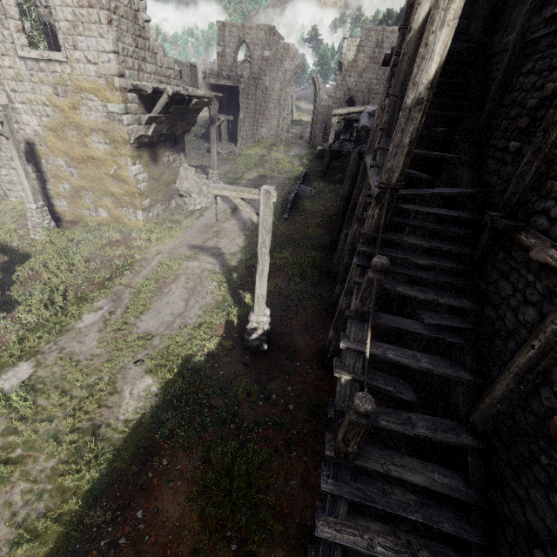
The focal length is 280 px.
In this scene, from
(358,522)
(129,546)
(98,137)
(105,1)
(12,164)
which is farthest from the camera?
(12,164)

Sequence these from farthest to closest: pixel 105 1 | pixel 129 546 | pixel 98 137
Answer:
1. pixel 98 137
2. pixel 105 1
3. pixel 129 546

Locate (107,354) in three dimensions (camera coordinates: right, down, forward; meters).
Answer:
(-4.80, 2.14, 7.82)

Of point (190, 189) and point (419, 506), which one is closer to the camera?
point (419, 506)

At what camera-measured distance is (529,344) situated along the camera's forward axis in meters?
3.57

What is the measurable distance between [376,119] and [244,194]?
5.40 meters

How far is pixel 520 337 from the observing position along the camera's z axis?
12.9 feet

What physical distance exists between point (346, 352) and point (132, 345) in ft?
20.9

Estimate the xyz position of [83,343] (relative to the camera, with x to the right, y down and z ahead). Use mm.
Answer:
(-5626, 1875, 8055)

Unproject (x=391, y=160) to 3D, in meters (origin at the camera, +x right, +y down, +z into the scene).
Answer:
(2.03, -2.13, 5.03)

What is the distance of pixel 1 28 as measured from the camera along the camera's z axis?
35.6 feet

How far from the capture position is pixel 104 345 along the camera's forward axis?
808 cm

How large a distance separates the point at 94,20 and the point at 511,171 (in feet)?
47.3

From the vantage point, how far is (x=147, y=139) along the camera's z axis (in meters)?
13.2

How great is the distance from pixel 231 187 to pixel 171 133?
36.5 feet

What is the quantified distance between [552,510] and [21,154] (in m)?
18.2

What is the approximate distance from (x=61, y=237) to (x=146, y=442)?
37.2 ft

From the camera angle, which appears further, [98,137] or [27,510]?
[98,137]

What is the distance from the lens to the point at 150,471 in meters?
5.66

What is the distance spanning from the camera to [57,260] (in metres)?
10.9

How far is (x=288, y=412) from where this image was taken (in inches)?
274

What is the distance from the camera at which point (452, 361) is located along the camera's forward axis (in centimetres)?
494

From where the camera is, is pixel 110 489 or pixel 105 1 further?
pixel 105 1
